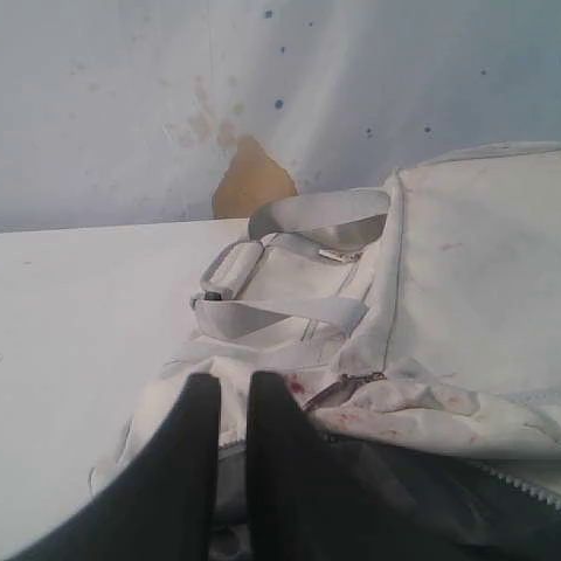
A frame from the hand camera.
[request] Looking at the image, how far left or right of the fingertips is the metal zip slider at (348, 385), in centimetres? Number only. Count right as positive.
[reply] +6.3
[request] Along the line the hand is pointing, how far ahead of the fingertips does the metal zip slider at (348, 385) lie, in centimetres? Number only.
[reply] 15.8
